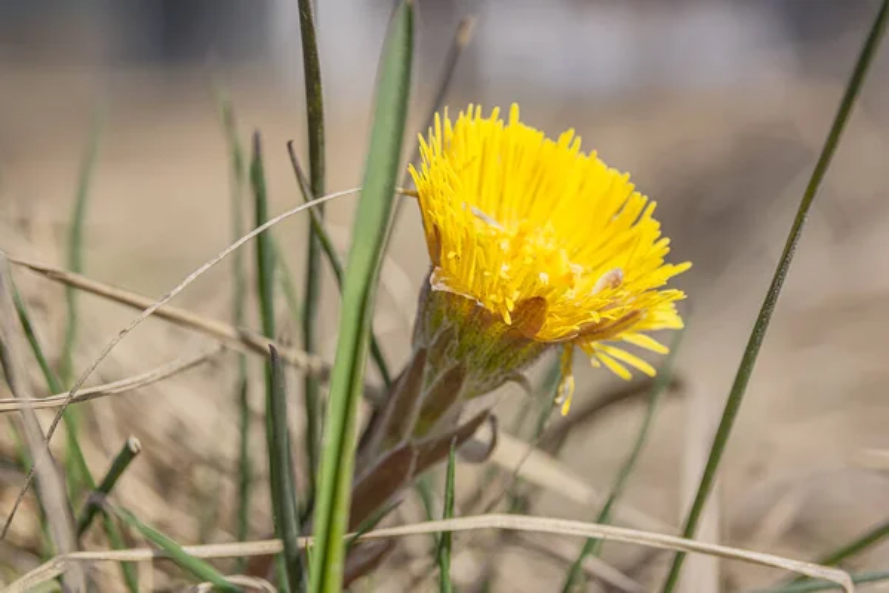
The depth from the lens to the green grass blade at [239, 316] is 0.132 m.
